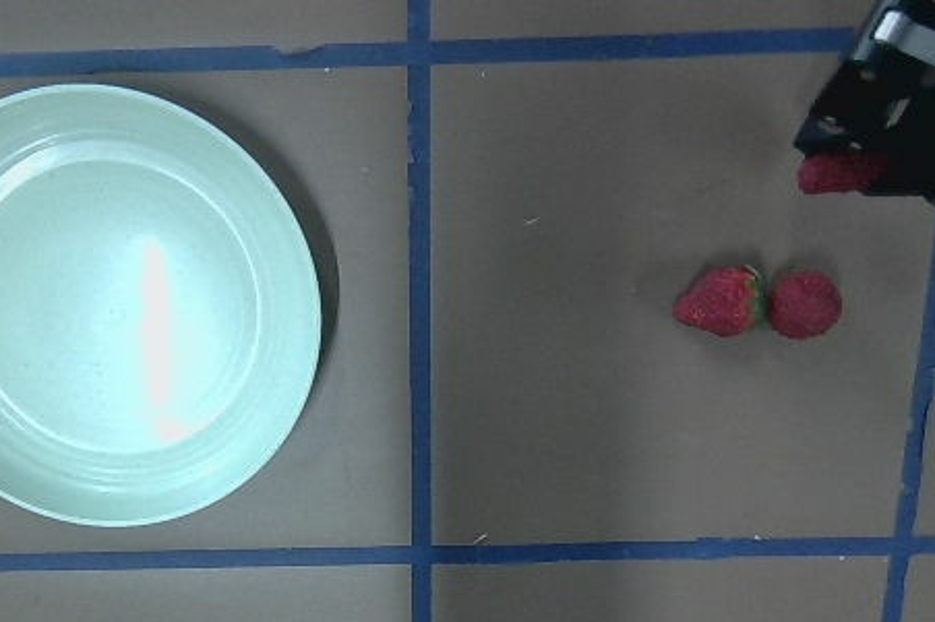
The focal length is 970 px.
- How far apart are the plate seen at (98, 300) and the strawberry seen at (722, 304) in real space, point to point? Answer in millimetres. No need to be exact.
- The distance is about 283 mm.
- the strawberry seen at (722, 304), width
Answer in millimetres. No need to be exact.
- Close to 37 mm.
